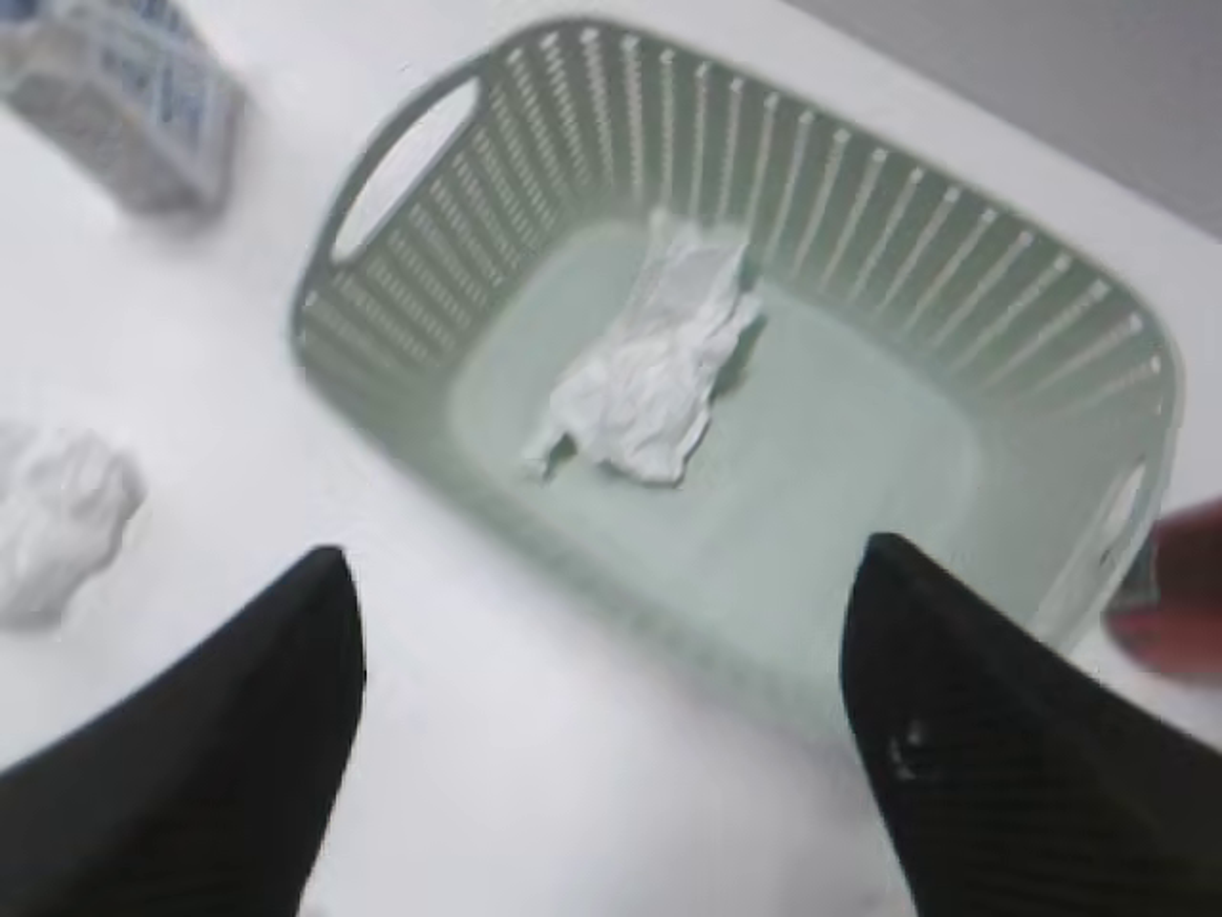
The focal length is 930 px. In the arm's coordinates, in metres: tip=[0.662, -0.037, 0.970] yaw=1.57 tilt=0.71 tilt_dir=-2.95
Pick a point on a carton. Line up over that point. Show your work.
Carton: at (125, 107)
Going straight down, the gripper lands at: (685, 652)
Gap right in the image ≈ -0.167 m
Gap up in the image ≈ 0.168 m
Image right, in the arm's axes = (cos(yaw), sin(yaw)) = (cos(1.57), sin(1.57)) = (0.001, 1.000)
Image up, in the arm's axes = (-sin(yaw), cos(yaw)) = (-1.000, 0.001)
Move = gap right × image right + gap up × image up = -0.167 × (0.001, 1.000) + 0.168 × (-1.000, 0.001) = (-0.168, -0.167) m
New position = tip + move = (0.662, -0.037) + (-0.168, -0.167) = (0.494, -0.204) m
Length of the move = √((-0.168)² + (-0.167)²) = 0.237 m
Lined up before the move (within 0.02 m)? 0.237 ≥ 0.02, so no
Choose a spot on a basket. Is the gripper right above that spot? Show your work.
Basket: at (380, 363)
Going straight down, the gripper lands at: (685, 652)
Gap right in the image ≈ -0.088 m
Gap up in the image ≈ 0.086 m
Image right, in the arm's axes = (cos(yaw), sin(yaw)) = (cos(1.57), sin(1.57)) = (0.001, 1.000)
Image up, in the arm's axes = (-sin(yaw), cos(yaw)) = (-1.000, 0.001)
Move = gap right × image right + gap up × image up = -0.088 × (0.001, 1.000) + 0.086 × (-1.000, 0.001) = (-0.086, -0.088) m
New position = tip + move = (0.662, -0.037) + (-0.086, -0.088) = (0.576, -0.125) m
Length of the move = √((-0.086)² + (-0.088)²) = 0.123 m
Lined up (within 0.02 m)? 0.123 ≥ 0.02, so no
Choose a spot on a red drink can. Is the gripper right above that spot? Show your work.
Red drink can: at (1175, 593)
Going straight down, the gripper lands at: (685, 652)
Gap right in the image ≈ 0.128 m
Gap up in the image ≈ 0.013 m
Image right, in the arm's axes = (cos(yaw), sin(yaw)) = (cos(1.57), sin(1.57)) = (0.001, 1.000)
Image up, in the arm's axes = (-sin(yaw), cos(yaw)) = (-1.000, 0.001)
Move = gap right × image right + gap up × image up = 0.128 × (0.001, 1.000) + 0.013 × (-1.000, 0.001) = (-0.013, 0.128) m
New position = tip + move = (0.662, -0.037) + (-0.013, 0.128) = (0.649, 0.091) m
Length of the move = √((-0.013)² + 0.128²) = 0.129 m
Lined up (within 0.02 m)? 0.129 ≥ 0.02, so no
